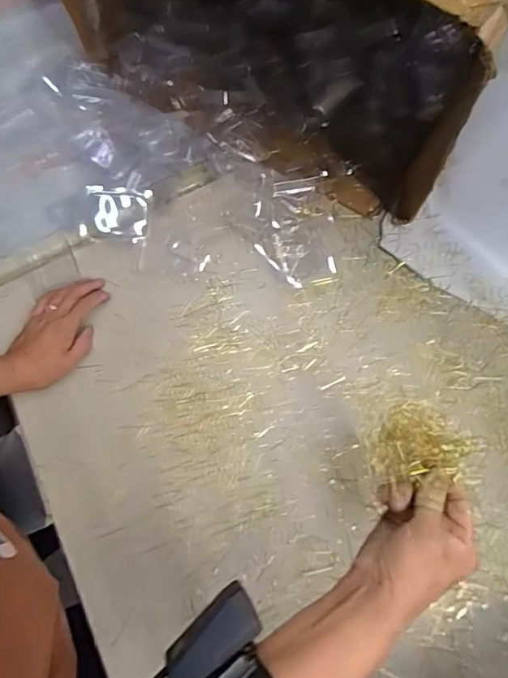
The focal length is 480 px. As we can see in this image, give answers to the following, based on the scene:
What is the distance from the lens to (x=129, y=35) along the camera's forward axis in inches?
24.84

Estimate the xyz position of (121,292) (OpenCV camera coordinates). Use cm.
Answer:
(-17.8, -7.3, 64.3)

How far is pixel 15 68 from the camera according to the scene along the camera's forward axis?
0.725m

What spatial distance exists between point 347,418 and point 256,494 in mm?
135

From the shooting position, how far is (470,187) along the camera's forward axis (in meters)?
0.626

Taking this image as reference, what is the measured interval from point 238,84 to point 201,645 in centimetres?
61.4

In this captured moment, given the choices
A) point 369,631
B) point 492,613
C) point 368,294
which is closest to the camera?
point 369,631

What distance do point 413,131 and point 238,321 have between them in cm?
34.7

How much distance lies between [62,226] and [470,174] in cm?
58.2

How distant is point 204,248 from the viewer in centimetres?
65.1

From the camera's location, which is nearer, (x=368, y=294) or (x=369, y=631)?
(x=369, y=631)

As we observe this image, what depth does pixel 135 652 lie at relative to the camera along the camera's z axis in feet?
1.806

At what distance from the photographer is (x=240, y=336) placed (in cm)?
63.2

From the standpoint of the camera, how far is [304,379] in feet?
2.029

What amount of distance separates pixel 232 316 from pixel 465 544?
353 mm

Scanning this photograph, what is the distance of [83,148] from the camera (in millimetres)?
677

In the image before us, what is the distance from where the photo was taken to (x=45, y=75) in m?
0.710

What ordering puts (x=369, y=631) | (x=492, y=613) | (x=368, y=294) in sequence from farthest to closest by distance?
(x=368, y=294)
(x=492, y=613)
(x=369, y=631)

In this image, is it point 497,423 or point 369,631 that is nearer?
point 369,631

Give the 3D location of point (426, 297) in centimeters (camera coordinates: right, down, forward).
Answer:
(23.4, -6.6, 64.4)

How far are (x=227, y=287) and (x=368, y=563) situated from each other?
35.6 centimetres

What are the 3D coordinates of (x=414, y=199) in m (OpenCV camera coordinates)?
(0.210, -0.189, 0.593)
